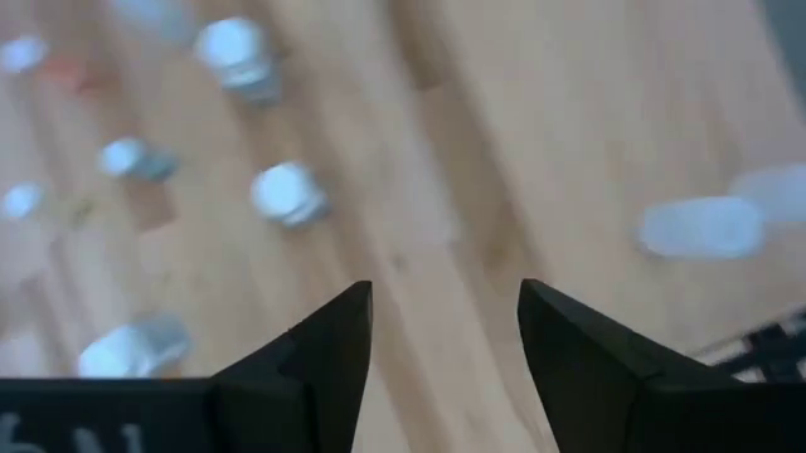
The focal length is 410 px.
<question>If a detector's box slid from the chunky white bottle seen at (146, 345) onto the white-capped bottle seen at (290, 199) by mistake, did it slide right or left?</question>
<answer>right</answer>
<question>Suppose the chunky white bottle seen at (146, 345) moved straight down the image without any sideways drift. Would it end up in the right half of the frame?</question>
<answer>no</answer>
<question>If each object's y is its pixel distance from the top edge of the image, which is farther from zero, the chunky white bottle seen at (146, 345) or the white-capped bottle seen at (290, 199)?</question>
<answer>the chunky white bottle</answer>
